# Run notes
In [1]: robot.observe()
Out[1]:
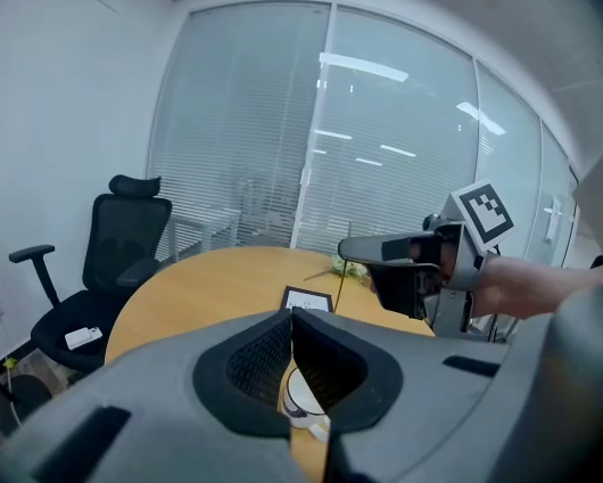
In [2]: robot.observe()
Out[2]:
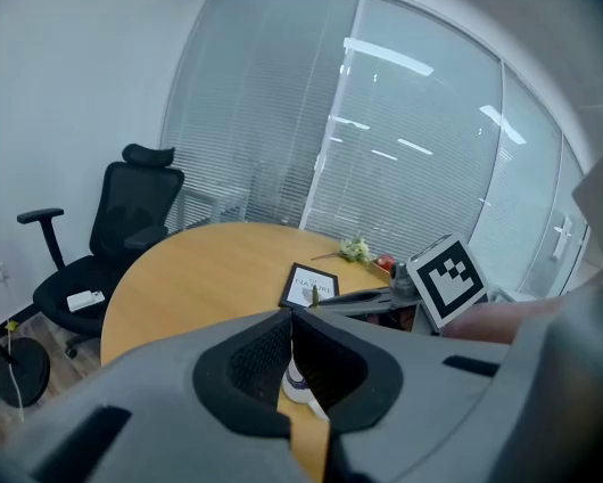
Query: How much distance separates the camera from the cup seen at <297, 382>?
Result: 18.0 cm
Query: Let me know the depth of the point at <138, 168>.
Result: 66.1 cm
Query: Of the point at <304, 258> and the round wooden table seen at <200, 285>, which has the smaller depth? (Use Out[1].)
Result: the round wooden table seen at <200, 285>
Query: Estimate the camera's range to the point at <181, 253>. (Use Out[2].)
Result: 41.6 cm
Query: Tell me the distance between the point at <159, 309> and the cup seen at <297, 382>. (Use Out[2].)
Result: 27.1 cm
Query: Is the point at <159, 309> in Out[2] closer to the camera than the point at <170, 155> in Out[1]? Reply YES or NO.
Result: YES
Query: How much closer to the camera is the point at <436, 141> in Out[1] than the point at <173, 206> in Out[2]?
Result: 19.3 cm
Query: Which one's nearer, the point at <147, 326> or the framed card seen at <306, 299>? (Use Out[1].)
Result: the point at <147, 326>
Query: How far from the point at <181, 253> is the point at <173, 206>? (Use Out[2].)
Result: 80.8 cm
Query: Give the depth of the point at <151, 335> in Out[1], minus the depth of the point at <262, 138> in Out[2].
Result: -53.5 cm
